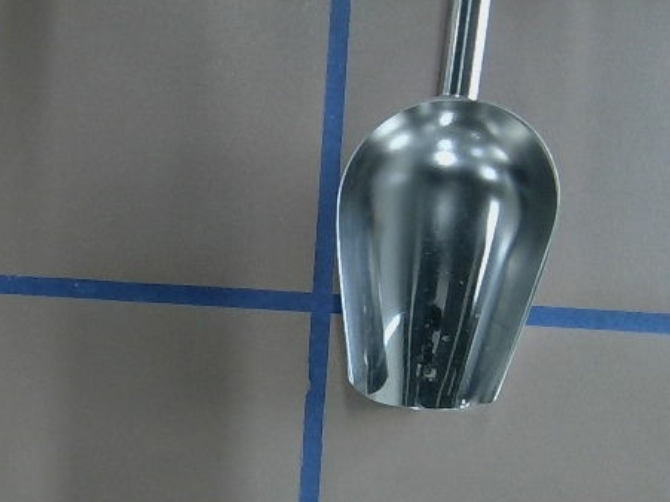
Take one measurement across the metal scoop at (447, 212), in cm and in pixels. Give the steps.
Actual size ≈ 20.2 cm
Endpoints: (447, 3), (447, 409)
Size in pixels = 409 - 3 = 406 px
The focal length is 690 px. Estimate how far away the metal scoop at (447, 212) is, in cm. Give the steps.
Depth = focal length * actual size / size in pixels = 690 * 20.2 / 406 = 34.3 cm
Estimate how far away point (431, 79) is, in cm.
34.7
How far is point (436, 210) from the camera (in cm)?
31.4
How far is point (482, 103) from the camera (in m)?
0.29
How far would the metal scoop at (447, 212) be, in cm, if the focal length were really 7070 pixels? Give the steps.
Depth = focal length * actual size / size in pixels = 7070 * 20.2 / 406 = 351.8 cm
